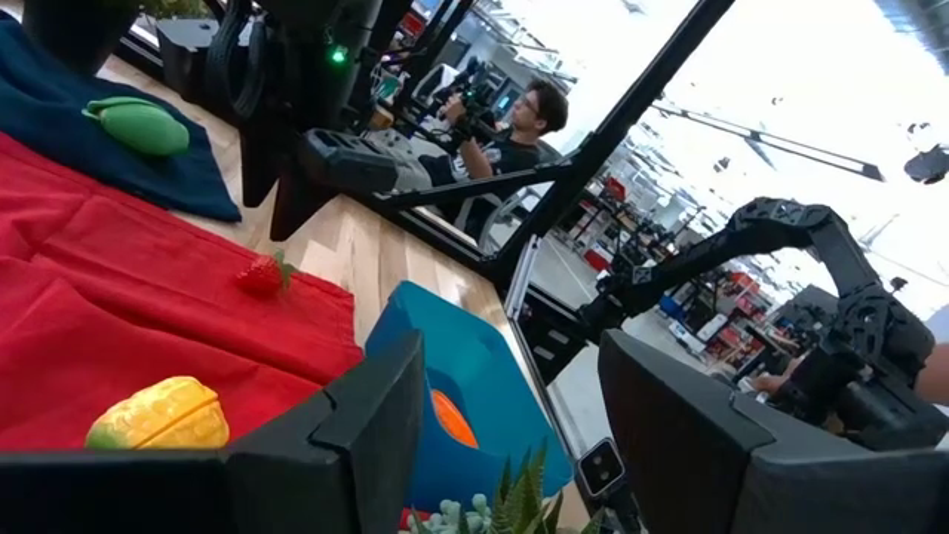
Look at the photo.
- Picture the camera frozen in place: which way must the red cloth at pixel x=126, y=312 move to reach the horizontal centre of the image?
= right
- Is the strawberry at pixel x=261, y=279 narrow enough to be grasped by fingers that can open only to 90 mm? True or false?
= True
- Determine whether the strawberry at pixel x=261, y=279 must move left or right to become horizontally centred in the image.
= right
